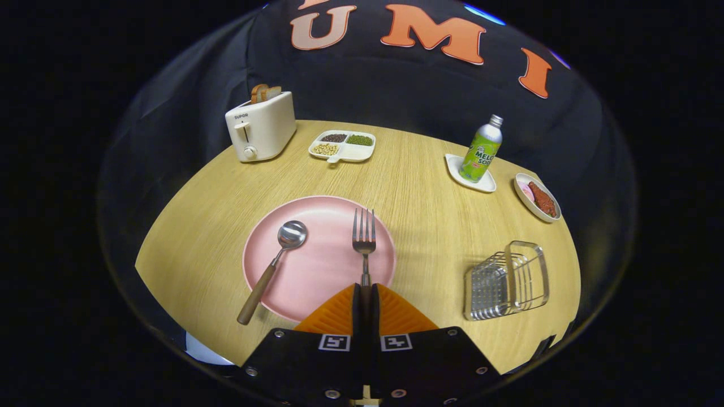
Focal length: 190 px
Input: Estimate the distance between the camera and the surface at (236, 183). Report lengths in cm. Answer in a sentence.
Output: Looking through the camera, the surface at (236, 183) is about 34.7 centimeters away.
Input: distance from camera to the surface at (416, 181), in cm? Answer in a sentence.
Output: The distance from the camera to the surface at (416, 181) is 38.8 centimeters.
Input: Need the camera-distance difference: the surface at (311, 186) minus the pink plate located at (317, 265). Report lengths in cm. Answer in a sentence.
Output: The distance from the camera to the surface at (311, 186) exceeds that to the pink plate located at (317, 265) by 12.1 centimeters.
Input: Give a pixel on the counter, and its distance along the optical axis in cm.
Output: (430, 192), 36.5 centimeters
